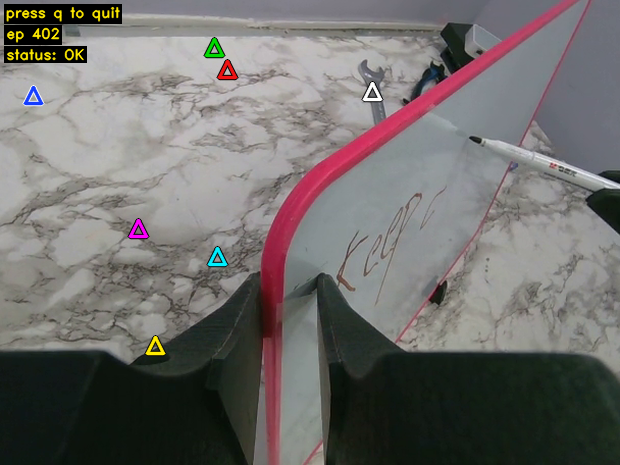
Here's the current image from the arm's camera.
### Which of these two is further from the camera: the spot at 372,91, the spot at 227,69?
spot at 372,91

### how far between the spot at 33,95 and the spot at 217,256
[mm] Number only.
247

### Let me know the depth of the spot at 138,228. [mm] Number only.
377

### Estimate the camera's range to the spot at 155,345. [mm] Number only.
339

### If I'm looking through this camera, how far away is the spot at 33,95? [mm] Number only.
397

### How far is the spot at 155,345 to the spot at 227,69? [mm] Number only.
360

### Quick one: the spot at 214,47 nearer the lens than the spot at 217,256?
no

